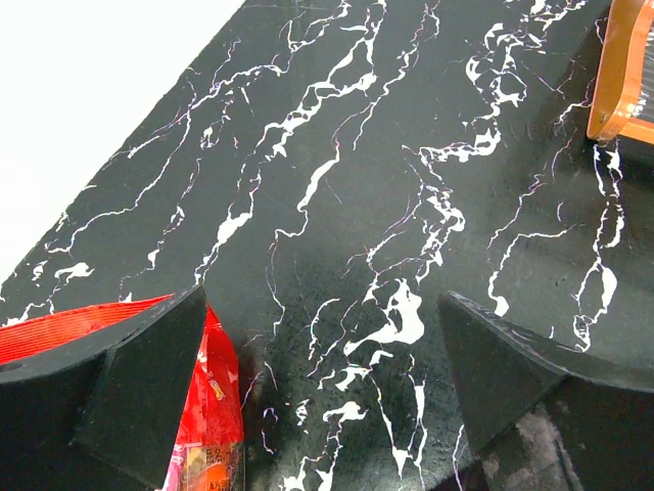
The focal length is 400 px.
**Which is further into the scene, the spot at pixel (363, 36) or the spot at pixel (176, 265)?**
spot at pixel (363, 36)

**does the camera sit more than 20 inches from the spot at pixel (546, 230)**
No

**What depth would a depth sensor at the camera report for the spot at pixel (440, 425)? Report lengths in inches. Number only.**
8.3

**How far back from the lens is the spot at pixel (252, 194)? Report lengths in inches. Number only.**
10.8

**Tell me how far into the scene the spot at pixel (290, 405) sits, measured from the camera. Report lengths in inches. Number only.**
8.5

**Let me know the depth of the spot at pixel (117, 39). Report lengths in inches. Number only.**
12.9

